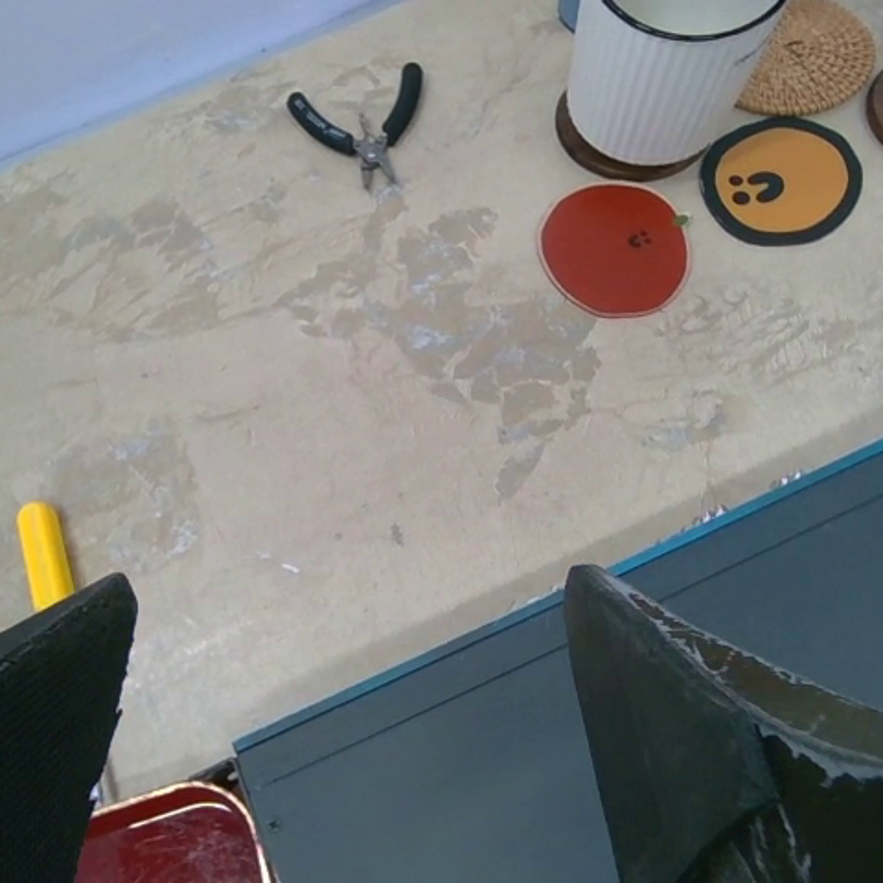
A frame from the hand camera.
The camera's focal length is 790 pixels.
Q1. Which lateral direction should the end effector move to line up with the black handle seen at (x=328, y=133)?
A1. Left.

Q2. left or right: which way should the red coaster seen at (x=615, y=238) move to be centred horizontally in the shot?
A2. Left.

